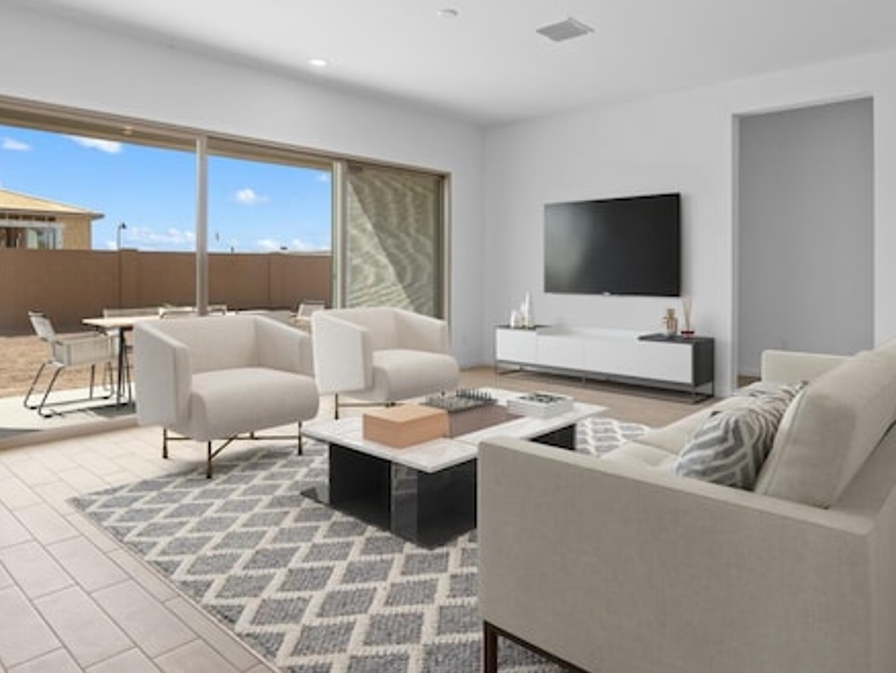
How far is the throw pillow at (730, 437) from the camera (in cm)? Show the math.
Endpoints: (673, 470), (802, 384)
Real size ~ 35.3 cm
Size in pixels = sqrt((802 - 673)**2 + (470 - 384)**2) = 155 px
Focal length ~ 640 px
Depth = focal length * real size / size in pixels = 640 * 35.3 / 155 = 145.8 cm
